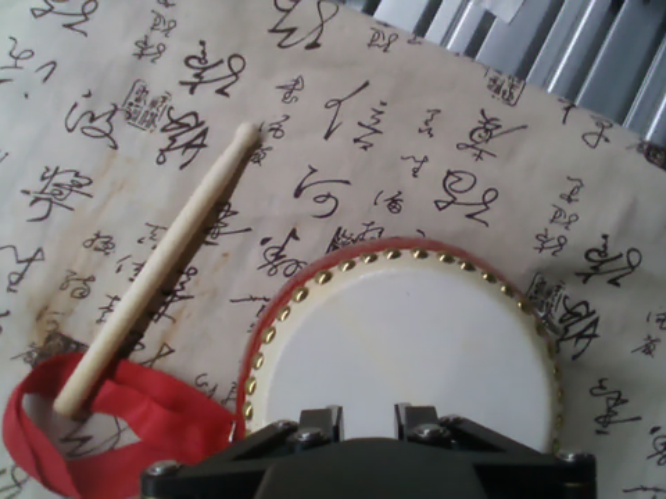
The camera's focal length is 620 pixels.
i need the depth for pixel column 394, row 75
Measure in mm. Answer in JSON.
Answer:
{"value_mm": 427}
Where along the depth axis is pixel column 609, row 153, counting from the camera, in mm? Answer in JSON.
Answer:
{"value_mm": 412}
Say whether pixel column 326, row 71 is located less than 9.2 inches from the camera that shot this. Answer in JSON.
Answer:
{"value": false}
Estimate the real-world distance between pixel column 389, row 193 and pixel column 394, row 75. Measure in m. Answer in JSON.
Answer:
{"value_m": 0.08}
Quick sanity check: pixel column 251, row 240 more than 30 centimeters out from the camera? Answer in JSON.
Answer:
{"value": true}
